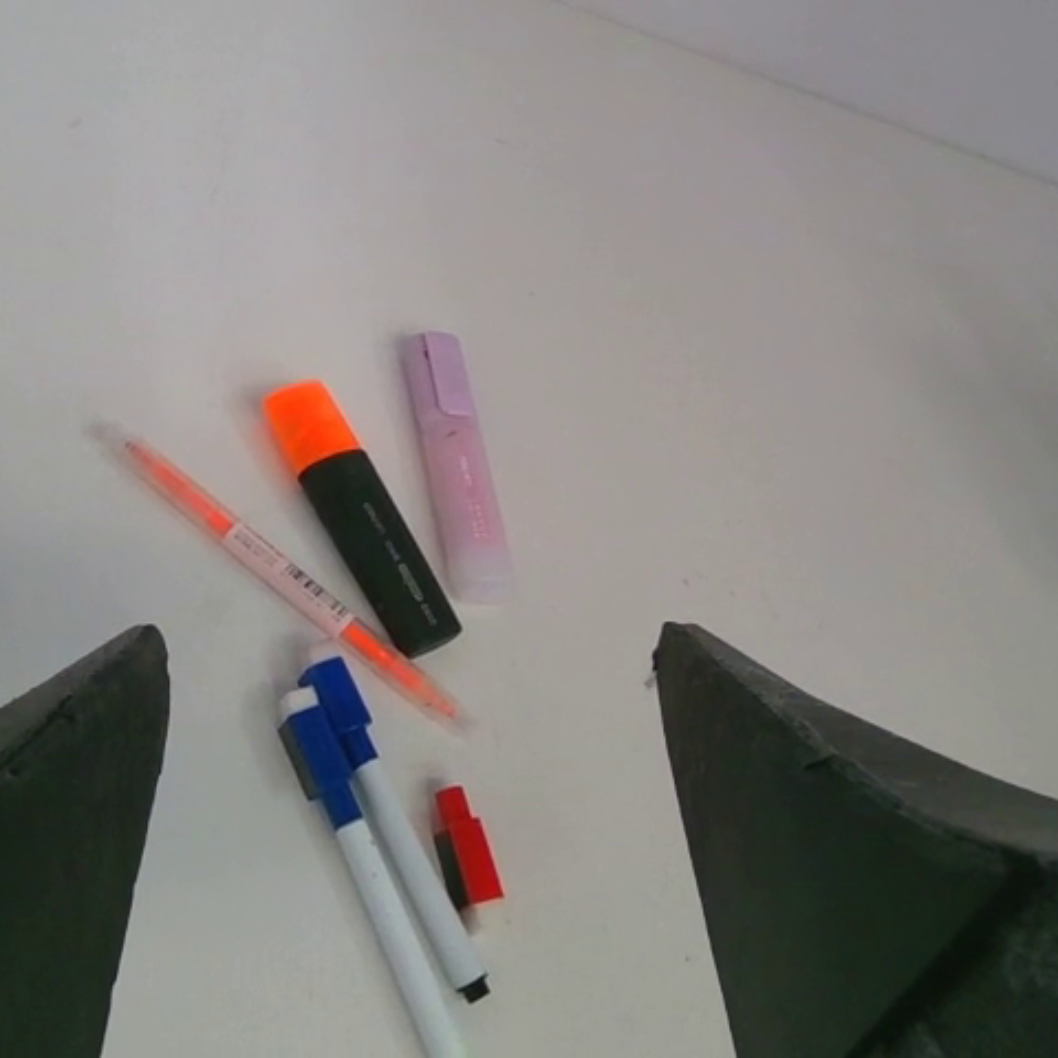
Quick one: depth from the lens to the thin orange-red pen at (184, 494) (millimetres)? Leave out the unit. 310
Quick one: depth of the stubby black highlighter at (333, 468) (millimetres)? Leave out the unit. 324
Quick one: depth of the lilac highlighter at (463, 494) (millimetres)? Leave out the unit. 349
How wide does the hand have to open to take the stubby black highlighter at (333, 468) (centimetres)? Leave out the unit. 2.5
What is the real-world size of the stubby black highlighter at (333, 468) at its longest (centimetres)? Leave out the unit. 10.5
